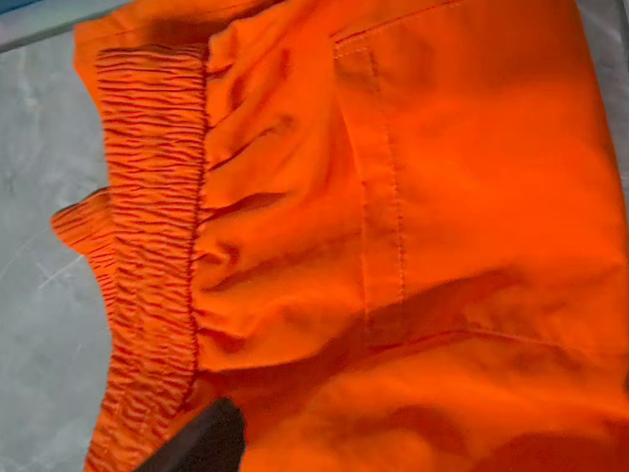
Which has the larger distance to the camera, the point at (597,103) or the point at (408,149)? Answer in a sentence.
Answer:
I'd go with the point at (408,149).
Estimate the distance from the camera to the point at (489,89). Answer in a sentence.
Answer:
The point at (489,89) sits about 16.2 cm away.
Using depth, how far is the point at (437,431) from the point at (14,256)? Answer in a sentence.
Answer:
My estimate is 28.5 cm.
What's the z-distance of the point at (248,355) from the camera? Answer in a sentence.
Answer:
That's 22.7 cm.
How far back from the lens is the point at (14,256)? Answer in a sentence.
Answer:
It's 33.5 cm away.
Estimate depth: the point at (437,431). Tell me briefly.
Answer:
17.6 cm from the camera.
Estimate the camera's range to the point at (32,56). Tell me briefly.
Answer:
Maybe 32.6 cm.
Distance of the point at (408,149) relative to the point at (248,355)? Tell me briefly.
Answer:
Roughly 11.9 cm in a straight line.
